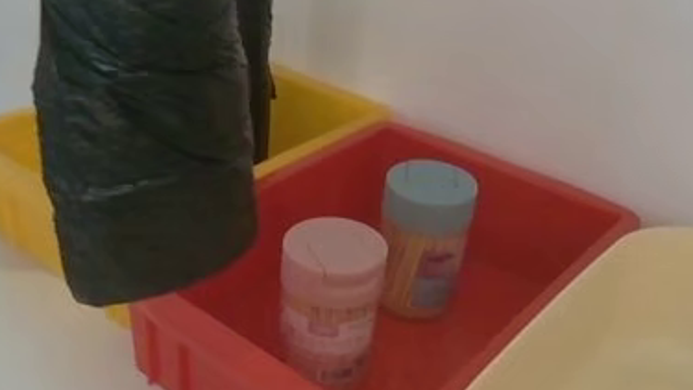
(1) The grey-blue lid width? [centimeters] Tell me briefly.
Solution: In reality, the grey-blue lid is 4.7 centimeters wide.
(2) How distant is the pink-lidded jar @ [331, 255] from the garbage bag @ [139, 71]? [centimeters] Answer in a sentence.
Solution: A string stretched from the garbage bag @ [139, 71] to the pink-lidded jar @ [331, 255] would measure 17.3 centimeters.
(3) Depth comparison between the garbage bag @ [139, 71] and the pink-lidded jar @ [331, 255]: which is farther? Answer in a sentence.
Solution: Out of the garbage bag @ [139, 71] and the pink-lidded jar @ [331, 255], the one further from the camera is the pink-lidded jar.
